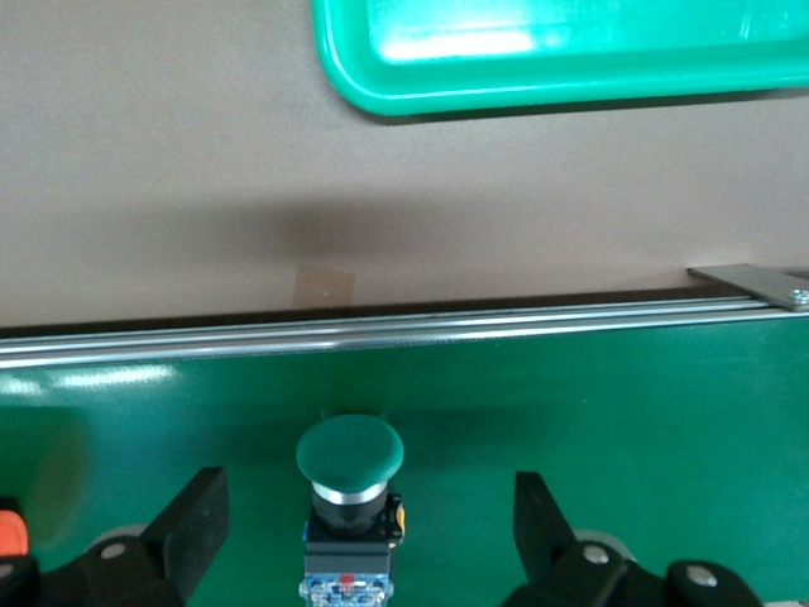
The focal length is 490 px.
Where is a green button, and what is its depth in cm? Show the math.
Position in the image: (349, 454)
Edge pixels: (297, 453), (402, 453)
Span in pixels = 402 - 297 = 105 px
Real span ≈ 4.0 cm
Distance = focal length · real span / span in pixels = 490 · 4.0 / 105 = 18.7 cm
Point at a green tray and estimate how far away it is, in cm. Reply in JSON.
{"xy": [402, 56], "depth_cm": 21.7}
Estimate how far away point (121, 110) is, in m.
0.221
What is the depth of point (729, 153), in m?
0.237
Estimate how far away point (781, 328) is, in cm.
19.2
